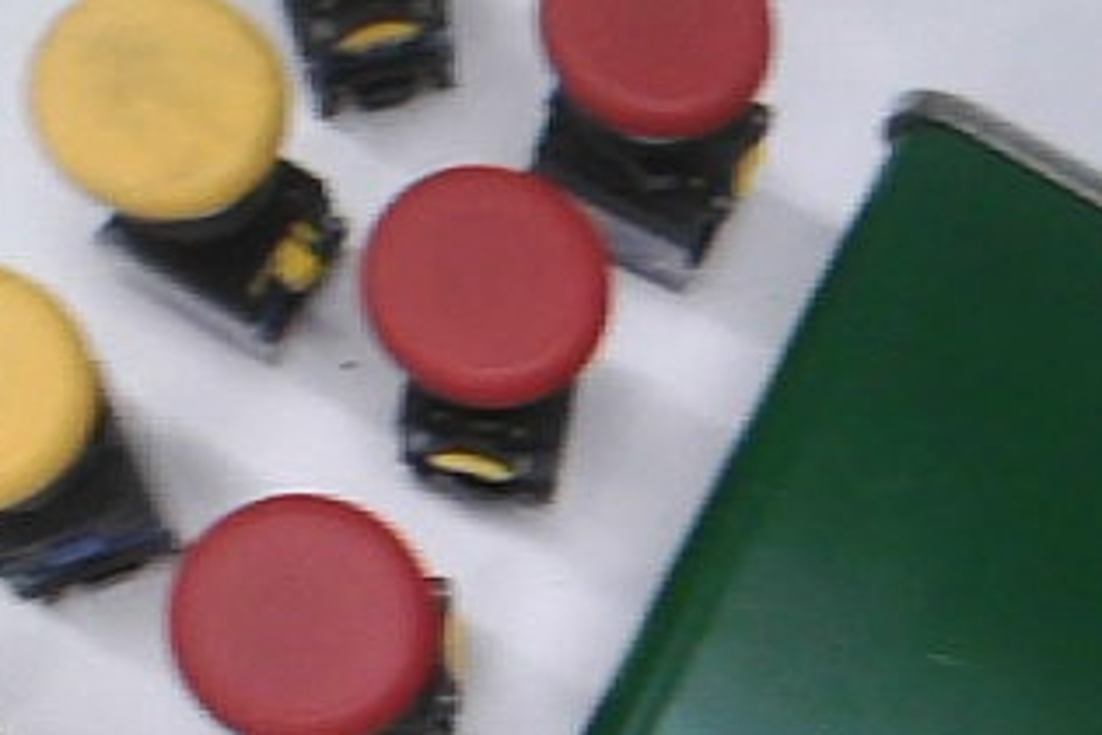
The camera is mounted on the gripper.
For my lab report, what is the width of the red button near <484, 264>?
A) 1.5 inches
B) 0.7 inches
A) 1.5 inches

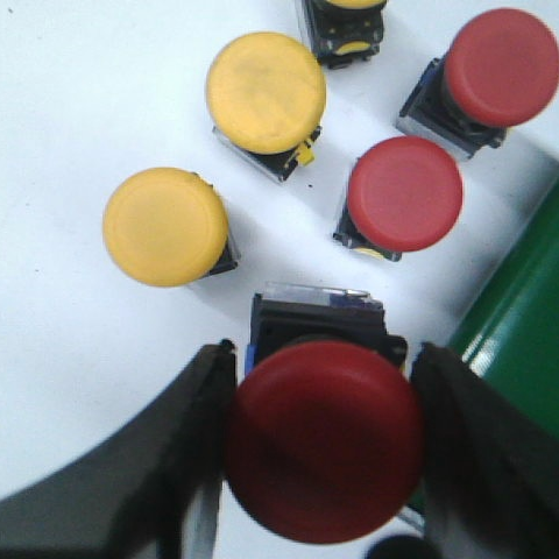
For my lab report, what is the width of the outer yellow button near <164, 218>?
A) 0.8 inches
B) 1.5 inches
B) 1.5 inches

